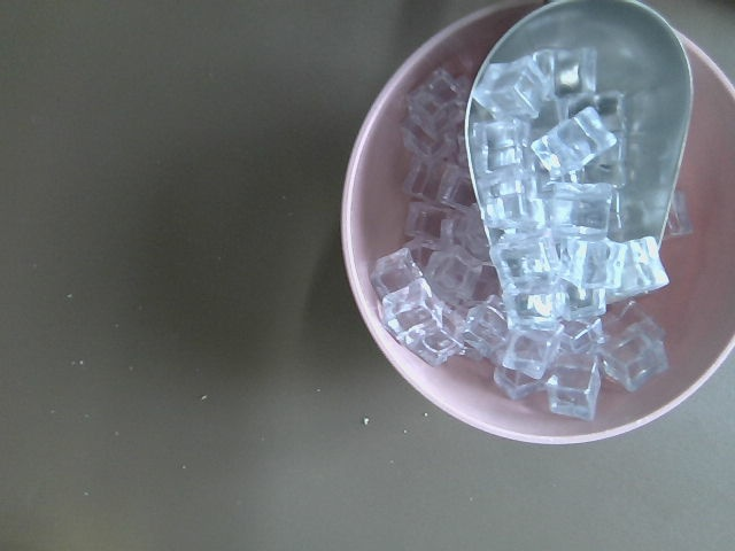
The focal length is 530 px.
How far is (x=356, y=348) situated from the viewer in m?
0.33

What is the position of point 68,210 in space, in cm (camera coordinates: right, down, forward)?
(-17.5, -3.7, 30.8)

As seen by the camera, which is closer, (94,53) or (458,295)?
(458,295)

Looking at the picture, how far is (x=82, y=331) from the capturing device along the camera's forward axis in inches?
12.22

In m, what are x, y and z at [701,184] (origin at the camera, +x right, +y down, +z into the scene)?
(0.172, -0.047, 0.275)

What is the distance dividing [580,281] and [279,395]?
18.4 cm

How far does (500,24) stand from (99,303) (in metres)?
0.26

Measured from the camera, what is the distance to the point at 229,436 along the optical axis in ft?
1.05

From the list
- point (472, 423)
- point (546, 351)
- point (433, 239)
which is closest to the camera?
point (472, 423)

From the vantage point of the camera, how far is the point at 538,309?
0.25 metres

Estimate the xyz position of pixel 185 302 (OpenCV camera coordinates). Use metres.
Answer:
(-0.109, 0.017, 0.316)

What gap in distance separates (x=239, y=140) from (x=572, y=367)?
0.732 feet

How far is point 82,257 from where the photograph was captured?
31.0cm

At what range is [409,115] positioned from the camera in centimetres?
27.0

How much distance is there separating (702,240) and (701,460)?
0.539ft

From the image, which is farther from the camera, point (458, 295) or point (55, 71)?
point (55, 71)

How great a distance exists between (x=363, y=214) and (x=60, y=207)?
0.18m

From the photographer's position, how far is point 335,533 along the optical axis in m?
0.33

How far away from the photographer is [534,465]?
1.110ft

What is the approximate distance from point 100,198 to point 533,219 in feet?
0.80

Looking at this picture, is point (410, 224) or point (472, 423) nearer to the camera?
point (472, 423)

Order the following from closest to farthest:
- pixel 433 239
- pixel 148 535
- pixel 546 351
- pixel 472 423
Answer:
pixel 472 423 → pixel 546 351 → pixel 433 239 → pixel 148 535

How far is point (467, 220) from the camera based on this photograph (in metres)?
0.28
